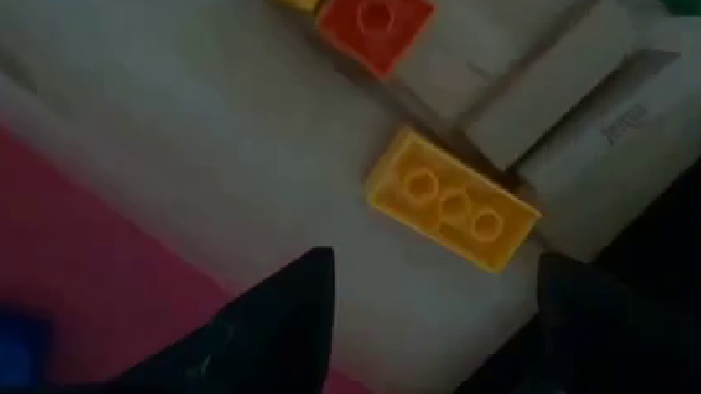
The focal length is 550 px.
* **the yellow-orange block near (x=453, y=200) depth from viewpoint:** 8 inches.
* **depth reading for point (x=96, y=290):** 9 inches.
* **closer: point (x=508, y=275) or point (x=37, y=91):** Point (x=37, y=91).
* **camera depth of point (x=20, y=237):** 9 inches.
* **measured depth of point (x=695, y=113):** 9 inches.
